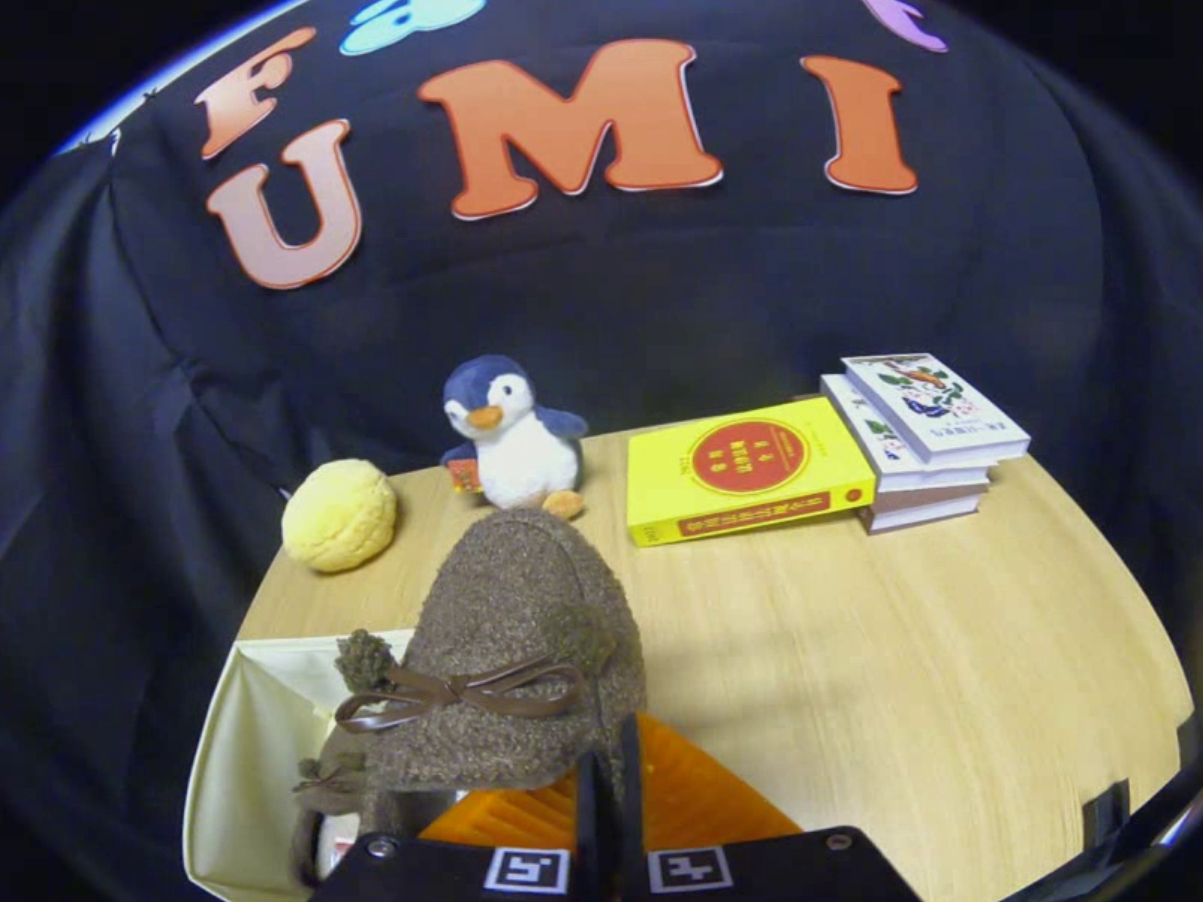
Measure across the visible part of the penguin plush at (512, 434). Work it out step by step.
True span: about 14.6 cm
Edge pixels: (454, 430), (582, 439)
Span in pixels = sqrt((582 - 454)^2 + (439 - 430)^2) = 128 px
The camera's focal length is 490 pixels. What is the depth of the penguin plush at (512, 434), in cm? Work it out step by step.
Distance = focal length * true span / span in pixels = 490 * 14.6 / 128 = 55.9 cm
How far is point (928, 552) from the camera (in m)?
0.431
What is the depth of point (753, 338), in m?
0.651
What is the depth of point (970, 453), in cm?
41.6
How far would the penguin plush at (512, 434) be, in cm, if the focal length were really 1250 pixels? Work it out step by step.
Distance = focal length * true span / span in pixels = 1250 * 14.6 / 128 = 142.6 cm
